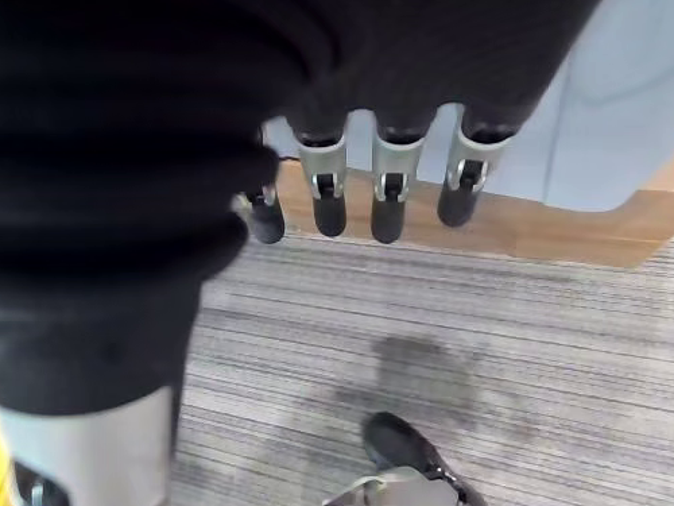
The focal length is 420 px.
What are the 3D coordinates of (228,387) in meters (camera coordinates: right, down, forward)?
(-0.161, 0.200, 0.609)

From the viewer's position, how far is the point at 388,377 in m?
0.570

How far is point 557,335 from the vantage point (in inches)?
21.45

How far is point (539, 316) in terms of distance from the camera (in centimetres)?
55.9

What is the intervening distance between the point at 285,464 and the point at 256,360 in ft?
0.496

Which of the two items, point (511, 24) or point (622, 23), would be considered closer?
point (511, 24)

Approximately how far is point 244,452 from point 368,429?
179 mm

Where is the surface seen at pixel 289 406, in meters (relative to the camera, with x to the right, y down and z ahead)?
(-0.068, 0.218, 0.580)

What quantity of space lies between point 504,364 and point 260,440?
34.3 cm

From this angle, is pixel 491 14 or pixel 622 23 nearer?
pixel 491 14

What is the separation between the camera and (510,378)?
53.8 cm

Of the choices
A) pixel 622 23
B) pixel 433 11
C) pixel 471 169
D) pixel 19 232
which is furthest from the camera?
pixel 622 23

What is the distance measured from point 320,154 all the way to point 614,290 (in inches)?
21.00

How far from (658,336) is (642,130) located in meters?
0.369

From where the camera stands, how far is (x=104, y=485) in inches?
2.35

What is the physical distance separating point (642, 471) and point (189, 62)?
0.617 meters

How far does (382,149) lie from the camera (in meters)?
0.166

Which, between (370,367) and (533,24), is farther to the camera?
(370,367)

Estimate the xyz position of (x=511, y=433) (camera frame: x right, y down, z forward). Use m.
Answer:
(0.214, 0.223, 0.513)

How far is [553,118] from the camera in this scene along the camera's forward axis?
281mm

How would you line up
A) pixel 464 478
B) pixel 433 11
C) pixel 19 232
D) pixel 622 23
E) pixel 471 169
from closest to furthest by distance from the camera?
pixel 19 232
pixel 433 11
pixel 471 169
pixel 622 23
pixel 464 478

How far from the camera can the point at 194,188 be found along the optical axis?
0.055 meters

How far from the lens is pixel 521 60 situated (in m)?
0.083
